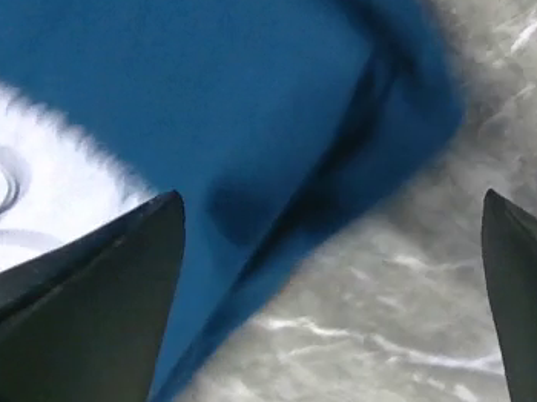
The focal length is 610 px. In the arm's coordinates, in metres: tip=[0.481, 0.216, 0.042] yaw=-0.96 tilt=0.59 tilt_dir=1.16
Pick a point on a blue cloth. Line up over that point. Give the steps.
Blue cloth: pixel (210, 9)
Spot straight below the gripper: (355, 175)
Offset right in the image ≈ -0.035 m
Offset up in the image ≈ 0.045 m
Image right, in the arm's axes = (cos(yaw), sin(yaw)) = (cos(-0.96), sin(-0.96)) = (0.574, -0.819)
Image up, in the arm's axes = (-sin(yaw), cos(yaw)) = (0.819, 0.574)
Move = offset right × image right + offset up × image up = -0.035 × (0.574, -0.819) + 0.045 × (0.819, 0.574) = (0.017, 0.054) m
Target = tip + move = (0.481, 0.216) + (0.017, 0.054) = (0.498, 0.270) m
Length of the move = √(0.017² + 0.054²) = 0.057 m
Already lined up (within 0.02 m)? 0.057 ≥ 0.02, so no
